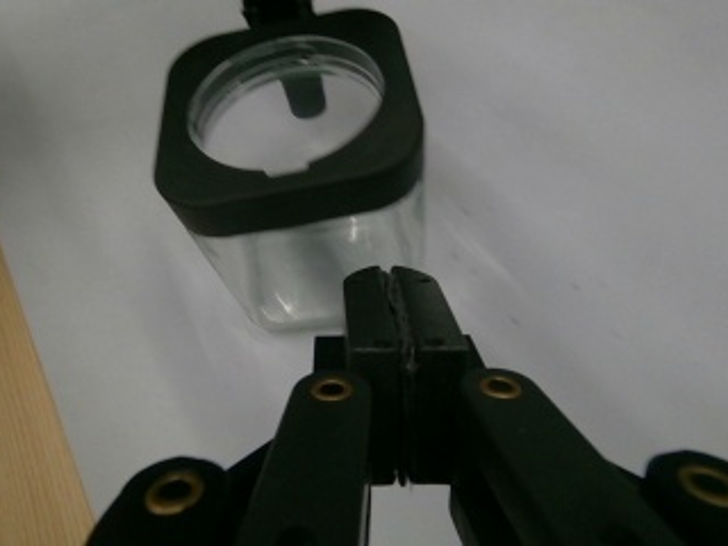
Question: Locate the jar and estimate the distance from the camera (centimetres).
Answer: <303, 171>, 12.3 cm

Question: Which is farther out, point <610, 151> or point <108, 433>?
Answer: point <610, 151>

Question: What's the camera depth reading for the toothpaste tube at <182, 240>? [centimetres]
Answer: I can't answer that: there isn't a toothpaste tube in the photo.

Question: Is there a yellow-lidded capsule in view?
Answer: no

